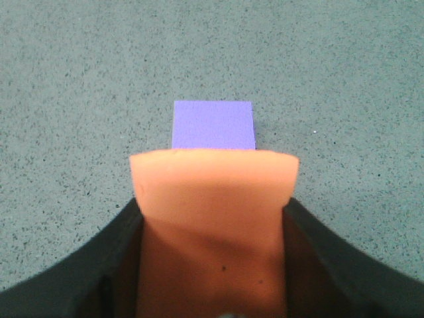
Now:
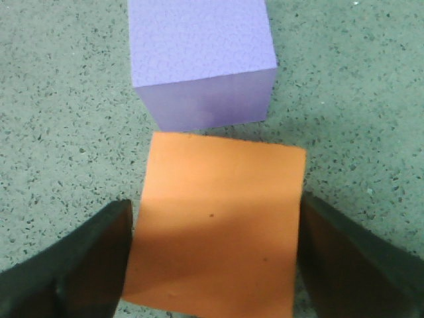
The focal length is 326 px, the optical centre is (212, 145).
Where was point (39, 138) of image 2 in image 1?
[88, 193]
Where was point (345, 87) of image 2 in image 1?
[302, 186]
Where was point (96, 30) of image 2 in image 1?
[139, 123]
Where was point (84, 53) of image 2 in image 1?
[128, 138]
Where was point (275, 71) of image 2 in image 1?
hidden
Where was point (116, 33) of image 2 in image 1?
[152, 127]
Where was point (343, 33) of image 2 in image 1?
[304, 150]
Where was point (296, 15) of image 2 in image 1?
[274, 133]
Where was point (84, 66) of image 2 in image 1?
[127, 147]
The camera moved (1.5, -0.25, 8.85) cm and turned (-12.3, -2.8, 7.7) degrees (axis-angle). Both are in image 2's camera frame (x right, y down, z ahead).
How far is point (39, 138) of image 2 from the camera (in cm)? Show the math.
In image 1: (88, 193)
Lens distortion: small
Corrected for the turn = (88, 193) rotated by (12.3, 2.8, -7.7) degrees = (110, 137)
Parallax in x = 110 − 39 = 71 px
Pixels from centre = 110 − 212 = -102 px
Depth = (focal length × move right − pixels from centre × move ahead) ÷ parallax = (326 × 1.5 − (-102) × 8.85) ÷ 71 = (489 − (-902.7)) ÷ 71 = 1391.7 ÷ 71 = 19.6 cm
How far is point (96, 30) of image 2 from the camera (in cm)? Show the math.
In image 1: (139, 123)
Lens distortion: small
Corrected for the turn = (139, 123) rotated by (12.3, 2.8, -7.7) degrees = (146, 61)
Parallax in x = 146 − 96 = 50 px
Pixels from centre = 146 − 212 = -66 px
Depth = (focal length × move right − pixels from centre × move ahead) ÷ parallax = (326 × 1.5 − (-66) × 8.85) ÷ 50 = (489 − (-584.1)) ÷ 50 = 1073.1 ÷ 50 = 21.5 cm
